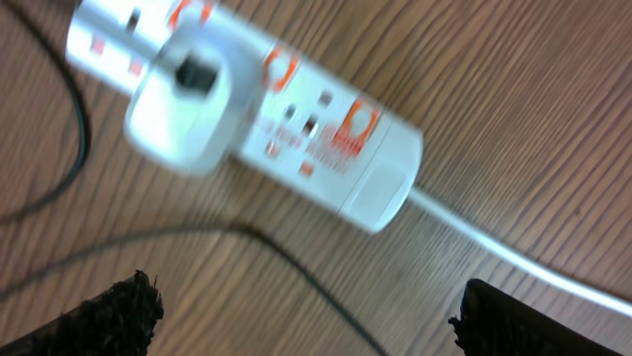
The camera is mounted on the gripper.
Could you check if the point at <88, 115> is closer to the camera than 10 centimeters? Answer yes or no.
no

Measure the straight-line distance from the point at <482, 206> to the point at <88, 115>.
26.6 centimeters

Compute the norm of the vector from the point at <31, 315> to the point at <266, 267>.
16.9 centimeters

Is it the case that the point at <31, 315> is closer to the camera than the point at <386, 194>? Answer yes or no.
no

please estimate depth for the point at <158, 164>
20.8 centimeters

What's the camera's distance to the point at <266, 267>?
22.3 centimeters

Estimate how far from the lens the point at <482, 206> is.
22.0 centimeters

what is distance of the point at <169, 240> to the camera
21.7 centimeters

